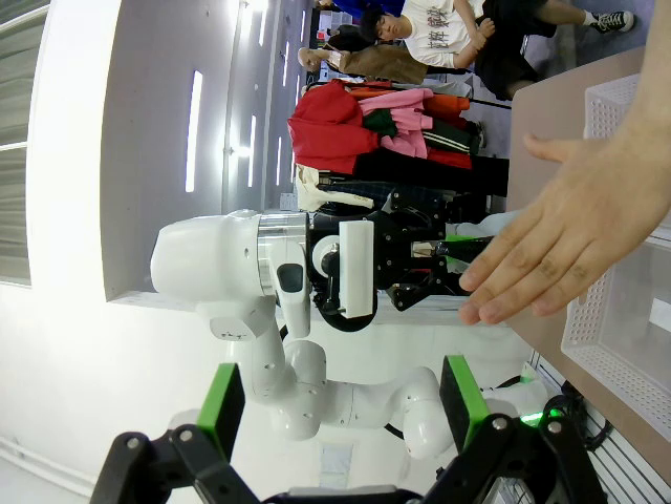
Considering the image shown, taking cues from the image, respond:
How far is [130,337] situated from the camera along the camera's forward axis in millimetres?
1857

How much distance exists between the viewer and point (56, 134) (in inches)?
64.40

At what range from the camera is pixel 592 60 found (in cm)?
145.8

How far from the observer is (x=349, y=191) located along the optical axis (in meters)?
1.89

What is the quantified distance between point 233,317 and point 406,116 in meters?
1.56

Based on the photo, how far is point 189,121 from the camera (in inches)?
110.30

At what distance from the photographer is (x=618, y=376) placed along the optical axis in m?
0.42

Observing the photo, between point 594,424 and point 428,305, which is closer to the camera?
point 594,424

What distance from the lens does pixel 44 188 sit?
66.37 inches

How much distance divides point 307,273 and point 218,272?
0.09 meters

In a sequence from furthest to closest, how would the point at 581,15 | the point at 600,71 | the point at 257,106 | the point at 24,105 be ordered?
the point at 257,106
the point at 24,105
the point at 581,15
the point at 600,71

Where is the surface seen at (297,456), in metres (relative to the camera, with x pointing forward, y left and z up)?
(2.024, 0.229, -1.163)

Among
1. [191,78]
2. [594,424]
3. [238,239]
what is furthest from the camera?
[191,78]

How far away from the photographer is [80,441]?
1.98m

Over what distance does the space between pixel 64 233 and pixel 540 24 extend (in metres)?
2.70

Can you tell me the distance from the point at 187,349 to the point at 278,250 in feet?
5.77

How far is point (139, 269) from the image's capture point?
89.01 inches

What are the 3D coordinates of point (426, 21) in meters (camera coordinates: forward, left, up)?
(1.893, -0.530, 1.394)

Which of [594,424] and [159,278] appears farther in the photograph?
[594,424]

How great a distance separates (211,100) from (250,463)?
3.02 metres

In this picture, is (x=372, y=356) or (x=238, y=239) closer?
(x=238, y=239)

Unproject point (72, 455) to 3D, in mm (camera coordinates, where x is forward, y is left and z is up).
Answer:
(1999, 1900, -1417)

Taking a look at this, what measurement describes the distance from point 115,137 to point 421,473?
2.69m
